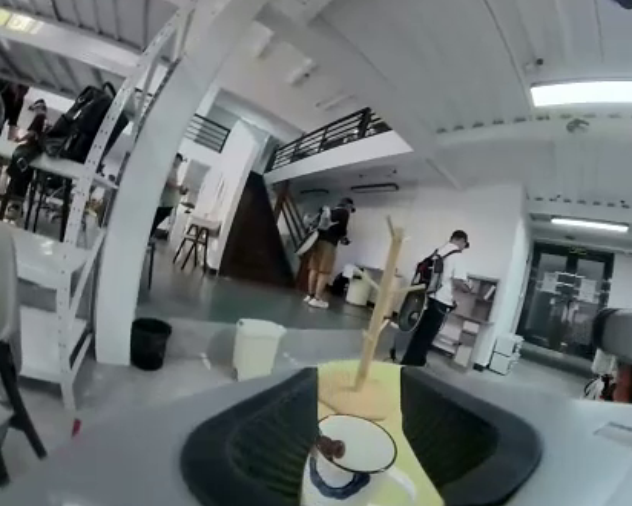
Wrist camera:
From the look of it, the spot at pixel 307,105 is 25 ft from the camera.
From where the picture was taken, the spot at pixel 539,344 is about 11 ft away.
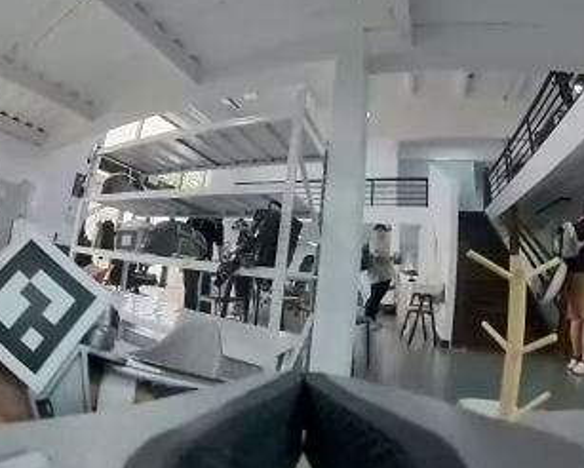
From the look of it, the spot at pixel 136,101 is 10 ft from the camera.
From where the picture was taken, the spot at pixel 339,314 is about 6 ft away.
